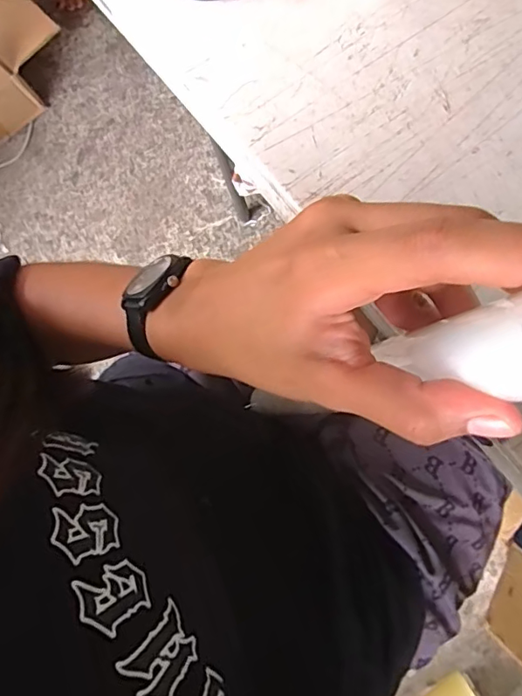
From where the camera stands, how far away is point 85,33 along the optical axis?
1.168 m

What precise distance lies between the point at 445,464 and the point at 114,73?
1.139 m

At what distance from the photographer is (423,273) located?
0.129 metres

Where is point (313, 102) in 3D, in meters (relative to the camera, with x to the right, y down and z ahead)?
(0.041, -0.192, 0.376)

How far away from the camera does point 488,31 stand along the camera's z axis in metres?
0.374

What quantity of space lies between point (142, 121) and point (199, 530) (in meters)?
1.048

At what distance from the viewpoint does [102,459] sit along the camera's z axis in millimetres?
306

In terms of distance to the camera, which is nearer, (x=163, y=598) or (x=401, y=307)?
(x=401, y=307)

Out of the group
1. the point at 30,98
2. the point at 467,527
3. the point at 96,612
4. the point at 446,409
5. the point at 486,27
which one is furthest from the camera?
the point at 30,98

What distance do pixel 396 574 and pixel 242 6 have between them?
1.620 ft

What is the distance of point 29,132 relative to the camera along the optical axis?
1.177m

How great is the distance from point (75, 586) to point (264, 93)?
334 millimetres

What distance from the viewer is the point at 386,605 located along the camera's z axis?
0.470 metres

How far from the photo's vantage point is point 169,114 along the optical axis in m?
1.142

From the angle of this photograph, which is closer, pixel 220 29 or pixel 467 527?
pixel 220 29

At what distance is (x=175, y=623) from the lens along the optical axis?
0.265m

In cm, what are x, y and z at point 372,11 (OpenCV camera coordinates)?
(9.1, -27.6, 38.0)

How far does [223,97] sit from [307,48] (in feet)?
0.259

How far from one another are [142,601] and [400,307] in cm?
17.0

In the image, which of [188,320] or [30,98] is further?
[30,98]

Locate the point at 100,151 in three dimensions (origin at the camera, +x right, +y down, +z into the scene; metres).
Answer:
(-0.368, -0.456, 1.152)

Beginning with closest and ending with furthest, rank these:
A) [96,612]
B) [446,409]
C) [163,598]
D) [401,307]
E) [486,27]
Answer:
[446,409], [401,307], [96,612], [163,598], [486,27]

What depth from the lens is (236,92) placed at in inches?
15.05
